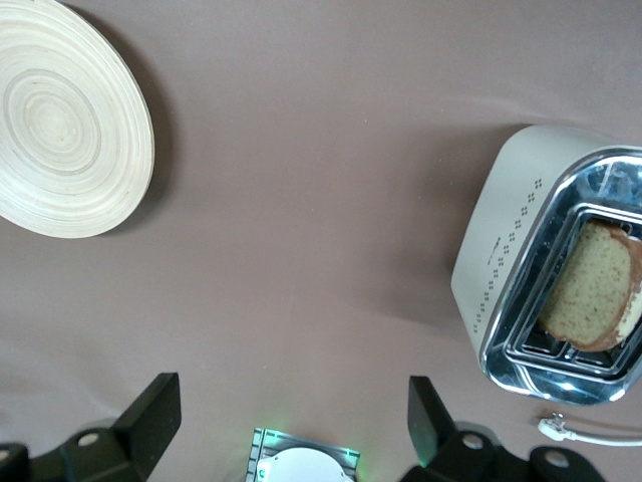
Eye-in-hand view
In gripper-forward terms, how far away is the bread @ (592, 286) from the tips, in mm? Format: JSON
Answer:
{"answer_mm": 154}
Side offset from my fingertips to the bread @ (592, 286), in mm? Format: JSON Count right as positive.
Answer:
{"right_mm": 235}
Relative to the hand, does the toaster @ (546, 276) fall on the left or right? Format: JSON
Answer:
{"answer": "right"}
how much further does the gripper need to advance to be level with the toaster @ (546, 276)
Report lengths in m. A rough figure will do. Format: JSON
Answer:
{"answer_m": 0.17}
